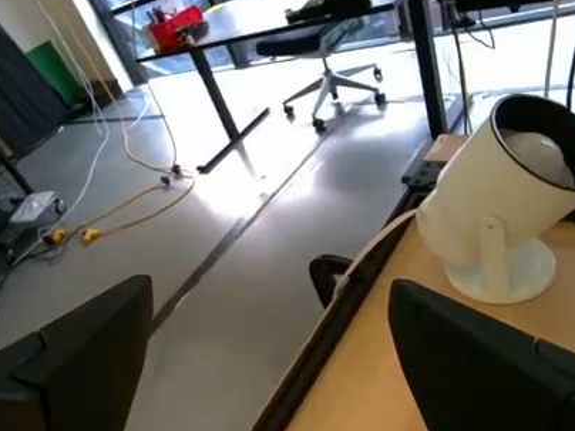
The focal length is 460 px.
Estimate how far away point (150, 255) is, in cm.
244.5
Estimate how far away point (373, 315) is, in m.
0.517
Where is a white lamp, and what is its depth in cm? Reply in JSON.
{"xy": [533, 162], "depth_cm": 38.5}
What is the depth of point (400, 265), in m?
0.558
